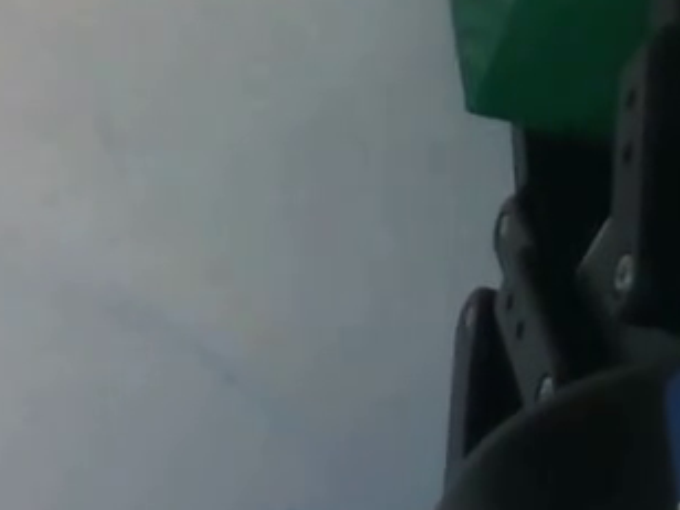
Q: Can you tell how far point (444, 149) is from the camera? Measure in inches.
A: The depth is 14.2 inches.
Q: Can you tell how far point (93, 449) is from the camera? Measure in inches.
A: The depth is 18.0 inches.
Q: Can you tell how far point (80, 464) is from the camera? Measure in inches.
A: The depth is 18.2 inches.
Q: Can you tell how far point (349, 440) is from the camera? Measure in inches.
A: The depth is 17.5 inches.
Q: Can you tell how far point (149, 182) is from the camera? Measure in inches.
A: The depth is 14.8 inches.
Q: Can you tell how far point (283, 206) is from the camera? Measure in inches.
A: The depth is 14.9 inches.
